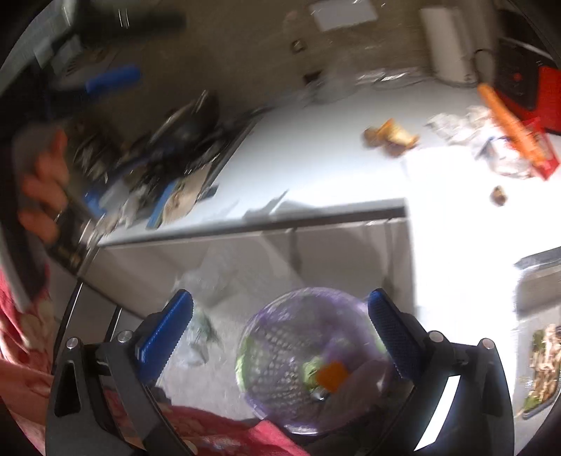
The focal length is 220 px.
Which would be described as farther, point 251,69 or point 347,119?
point 251,69

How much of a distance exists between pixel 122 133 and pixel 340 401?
1.53 m

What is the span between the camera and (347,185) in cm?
29.7

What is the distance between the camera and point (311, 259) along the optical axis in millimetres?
427

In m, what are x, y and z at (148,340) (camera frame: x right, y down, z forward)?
(-0.051, 0.042, 0.064)

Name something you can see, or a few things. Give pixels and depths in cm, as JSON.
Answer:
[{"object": "purple bag", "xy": [309, 358], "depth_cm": 50.9}]

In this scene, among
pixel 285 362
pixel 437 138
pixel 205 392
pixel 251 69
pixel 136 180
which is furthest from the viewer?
pixel 205 392

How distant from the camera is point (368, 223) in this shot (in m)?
0.31

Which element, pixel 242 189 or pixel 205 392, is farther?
pixel 205 392

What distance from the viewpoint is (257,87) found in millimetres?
685

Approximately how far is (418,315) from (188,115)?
0.64 meters

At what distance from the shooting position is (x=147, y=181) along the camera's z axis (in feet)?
2.77

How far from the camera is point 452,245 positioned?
171mm

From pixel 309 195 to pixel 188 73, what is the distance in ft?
2.63

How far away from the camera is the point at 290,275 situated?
51.8cm

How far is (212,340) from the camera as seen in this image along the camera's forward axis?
4.032 ft

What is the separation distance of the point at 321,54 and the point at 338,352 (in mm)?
888

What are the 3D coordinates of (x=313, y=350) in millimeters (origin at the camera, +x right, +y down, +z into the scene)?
(90, 320, 511)
